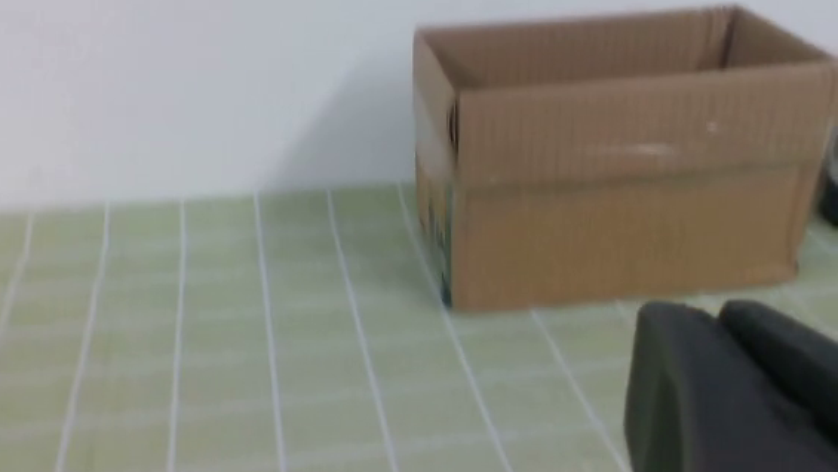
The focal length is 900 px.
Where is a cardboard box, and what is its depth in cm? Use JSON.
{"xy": [635, 153], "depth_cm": 45.1}
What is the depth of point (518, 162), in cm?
44.6
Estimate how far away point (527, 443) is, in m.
0.409
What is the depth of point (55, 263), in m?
0.556
